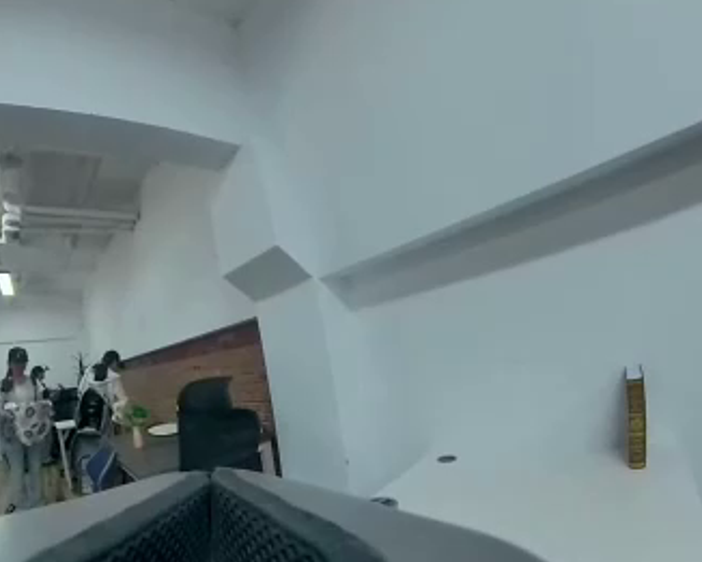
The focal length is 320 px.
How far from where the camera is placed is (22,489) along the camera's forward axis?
1613 millimetres

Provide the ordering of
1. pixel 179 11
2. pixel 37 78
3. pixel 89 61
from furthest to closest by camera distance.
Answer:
pixel 179 11 > pixel 89 61 > pixel 37 78

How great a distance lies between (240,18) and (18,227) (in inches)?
104.18

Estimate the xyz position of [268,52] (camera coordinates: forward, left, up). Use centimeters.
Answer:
(149.9, 33.6, 119.3)

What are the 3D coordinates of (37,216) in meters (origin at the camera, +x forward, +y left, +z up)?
(1.976, 2.695, 0.677)

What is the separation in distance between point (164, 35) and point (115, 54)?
14.07 inches

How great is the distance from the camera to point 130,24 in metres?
1.072

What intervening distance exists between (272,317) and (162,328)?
1.522 meters

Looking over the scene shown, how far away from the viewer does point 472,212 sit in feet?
3.221

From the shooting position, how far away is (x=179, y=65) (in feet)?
3.993

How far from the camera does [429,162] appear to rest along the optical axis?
1.053 m

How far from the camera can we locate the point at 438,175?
1.040 metres

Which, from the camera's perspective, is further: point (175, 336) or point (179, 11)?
point (175, 336)

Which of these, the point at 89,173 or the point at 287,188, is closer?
the point at 287,188

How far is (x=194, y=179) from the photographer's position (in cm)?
205.0

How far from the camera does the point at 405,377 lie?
1269 millimetres

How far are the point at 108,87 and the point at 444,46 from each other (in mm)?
1193

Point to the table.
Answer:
[586,528]
